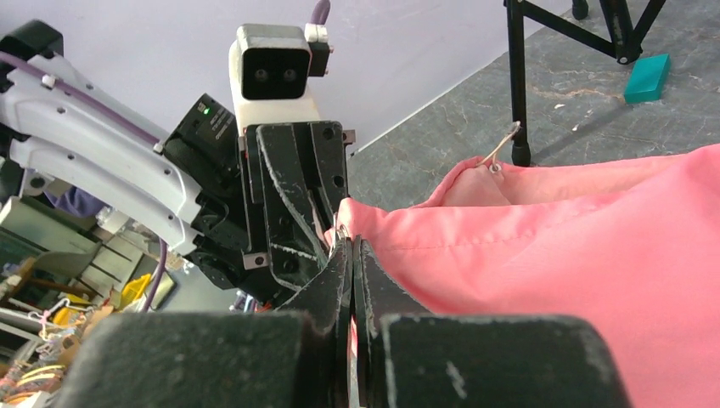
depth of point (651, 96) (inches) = 13.2
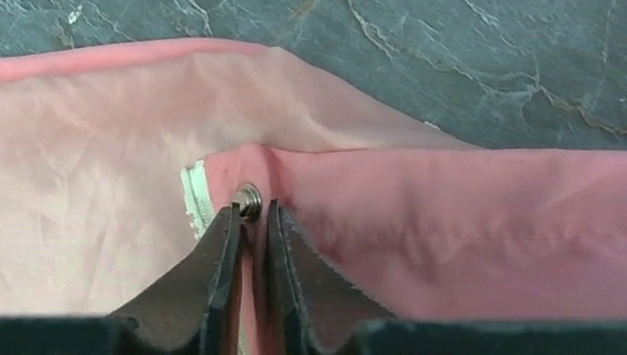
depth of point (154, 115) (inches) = 5.9
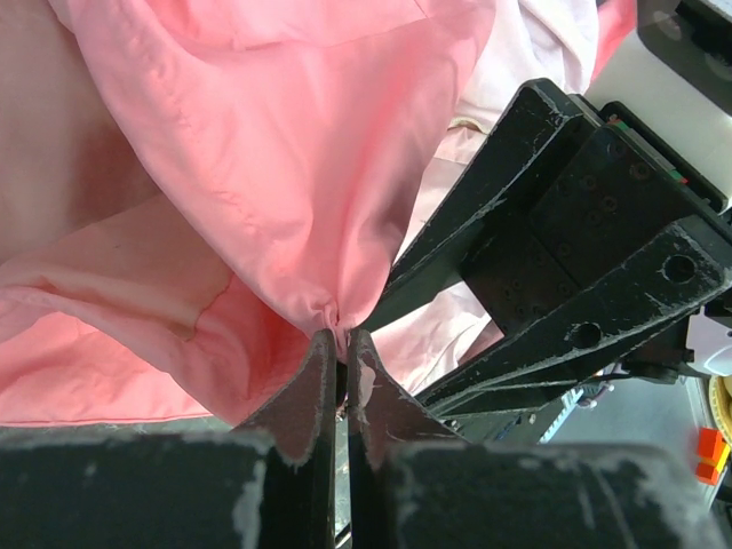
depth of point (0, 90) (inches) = 10.0
